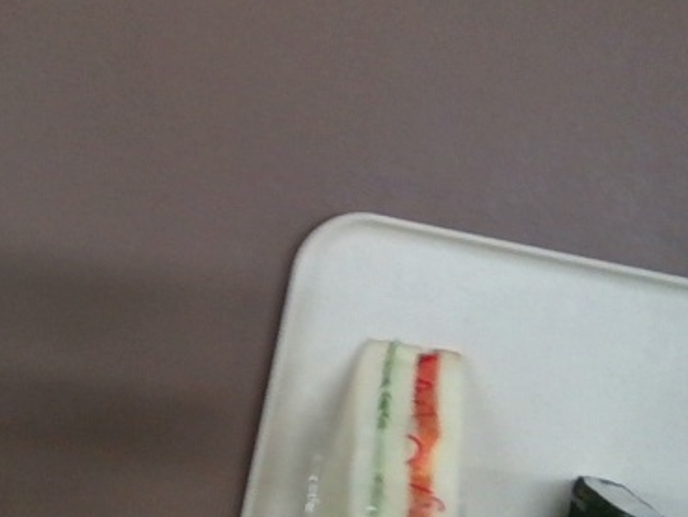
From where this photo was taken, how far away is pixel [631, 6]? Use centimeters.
approximately 37.8 cm

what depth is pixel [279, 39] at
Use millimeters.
approximately 364 mm

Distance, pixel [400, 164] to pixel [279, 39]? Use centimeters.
approximately 8.6 cm

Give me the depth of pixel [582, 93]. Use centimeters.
approximately 37.6 cm

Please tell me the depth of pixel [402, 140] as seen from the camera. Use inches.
approximately 14.5 in

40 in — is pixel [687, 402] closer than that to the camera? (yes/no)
yes

